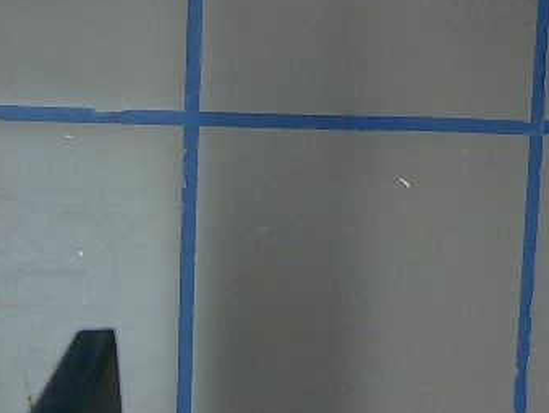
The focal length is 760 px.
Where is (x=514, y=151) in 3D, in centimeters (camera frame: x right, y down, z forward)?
(16.8, -3.9, 52.8)

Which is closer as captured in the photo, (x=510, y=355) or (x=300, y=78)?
(x=300, y=78)

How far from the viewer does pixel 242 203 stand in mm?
517

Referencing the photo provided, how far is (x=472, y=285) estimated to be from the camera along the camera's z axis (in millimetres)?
539

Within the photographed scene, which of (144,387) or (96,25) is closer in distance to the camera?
(96,25)

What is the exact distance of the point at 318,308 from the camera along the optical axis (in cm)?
53.1

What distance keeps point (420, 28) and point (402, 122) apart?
0.065 meters

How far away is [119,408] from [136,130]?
371mm

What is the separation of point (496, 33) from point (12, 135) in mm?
334

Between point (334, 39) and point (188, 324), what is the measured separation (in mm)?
218

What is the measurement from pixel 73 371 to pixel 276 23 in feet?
1.325

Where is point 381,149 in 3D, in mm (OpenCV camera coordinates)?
(74, -39, 519)

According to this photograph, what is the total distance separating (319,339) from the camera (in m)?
0.535

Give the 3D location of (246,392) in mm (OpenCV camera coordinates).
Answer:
(-19, 129, 536)

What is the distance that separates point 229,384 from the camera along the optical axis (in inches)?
21.02

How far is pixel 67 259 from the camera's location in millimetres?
512

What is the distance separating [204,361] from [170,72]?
0.654 ft

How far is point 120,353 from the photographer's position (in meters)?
0.524

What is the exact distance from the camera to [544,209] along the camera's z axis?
21.08 inches

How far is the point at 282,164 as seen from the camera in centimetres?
51.5
